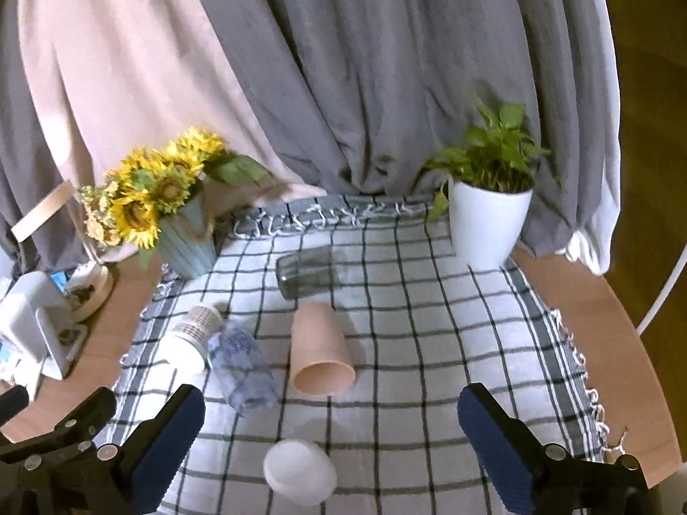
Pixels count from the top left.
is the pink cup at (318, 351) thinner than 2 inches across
no
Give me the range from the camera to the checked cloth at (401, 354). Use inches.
15.7 inches.
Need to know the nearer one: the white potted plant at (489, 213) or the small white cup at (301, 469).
Should be the small white cup.
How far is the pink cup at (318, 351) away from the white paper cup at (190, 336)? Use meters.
I'd say 0.184 meters.
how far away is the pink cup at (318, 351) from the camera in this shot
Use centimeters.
It's 33.9 centimeters away.
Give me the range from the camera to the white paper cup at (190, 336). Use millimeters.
389 millimeters, roughly.
